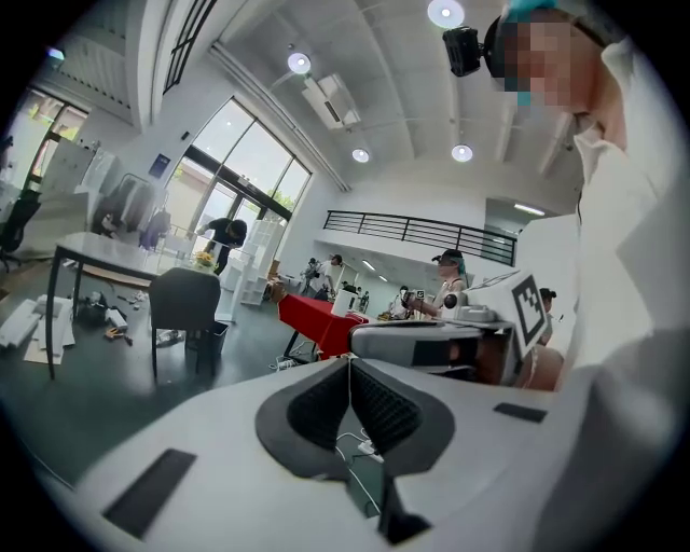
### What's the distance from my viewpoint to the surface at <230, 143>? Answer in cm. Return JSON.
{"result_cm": 287.2}

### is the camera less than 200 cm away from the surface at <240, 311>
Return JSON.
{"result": false}

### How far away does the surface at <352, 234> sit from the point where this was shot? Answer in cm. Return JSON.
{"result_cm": 531.9}

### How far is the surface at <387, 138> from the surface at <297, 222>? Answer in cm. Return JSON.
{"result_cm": 419.5}

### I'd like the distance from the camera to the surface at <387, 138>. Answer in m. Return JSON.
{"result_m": 4.384}

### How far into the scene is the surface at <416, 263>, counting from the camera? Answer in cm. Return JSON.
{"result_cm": 447.9}

